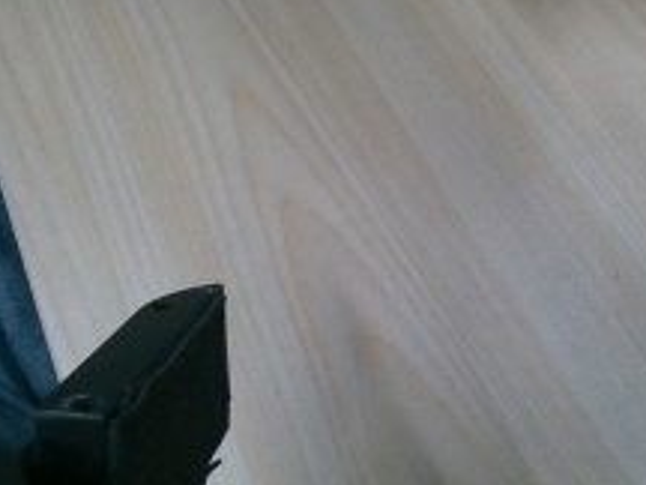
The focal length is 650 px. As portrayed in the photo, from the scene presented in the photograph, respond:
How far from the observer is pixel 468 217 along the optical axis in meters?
0.167

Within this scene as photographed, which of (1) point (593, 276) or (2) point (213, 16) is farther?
(2) point (213, 16)

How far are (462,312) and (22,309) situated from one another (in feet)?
0.722

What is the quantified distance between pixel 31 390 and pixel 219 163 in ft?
0.530

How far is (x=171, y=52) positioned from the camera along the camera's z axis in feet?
0.674

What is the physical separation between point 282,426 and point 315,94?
0.312 feet

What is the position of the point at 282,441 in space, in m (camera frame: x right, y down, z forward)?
(-0.009, 0.045, 0.147)

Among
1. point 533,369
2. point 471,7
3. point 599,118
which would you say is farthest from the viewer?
point 471,7

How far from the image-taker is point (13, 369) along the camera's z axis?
0.292m

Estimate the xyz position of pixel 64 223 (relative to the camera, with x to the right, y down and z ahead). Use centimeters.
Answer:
(-6.8, -0.5, 18.1)

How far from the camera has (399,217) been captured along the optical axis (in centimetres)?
16.9

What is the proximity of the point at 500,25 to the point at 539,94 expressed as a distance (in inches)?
1.09

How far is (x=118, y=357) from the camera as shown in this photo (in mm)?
78

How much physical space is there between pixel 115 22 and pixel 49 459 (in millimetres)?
176

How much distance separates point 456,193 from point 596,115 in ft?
0.154

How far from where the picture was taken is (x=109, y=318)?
16.6cm

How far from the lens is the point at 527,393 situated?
5.67 inches

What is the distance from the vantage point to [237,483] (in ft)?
0.474

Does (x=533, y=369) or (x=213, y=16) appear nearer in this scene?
(x=533, y=369)

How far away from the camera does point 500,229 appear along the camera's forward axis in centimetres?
16.4

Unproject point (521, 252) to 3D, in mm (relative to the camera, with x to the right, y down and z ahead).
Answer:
(50, 3, 160)

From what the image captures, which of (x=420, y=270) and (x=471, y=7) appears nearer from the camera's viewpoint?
(x=420, y=270)

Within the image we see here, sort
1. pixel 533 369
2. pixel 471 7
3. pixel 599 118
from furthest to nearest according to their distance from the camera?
1. pixel 471 7
2. pixel 599 118
3. pixel 533 369
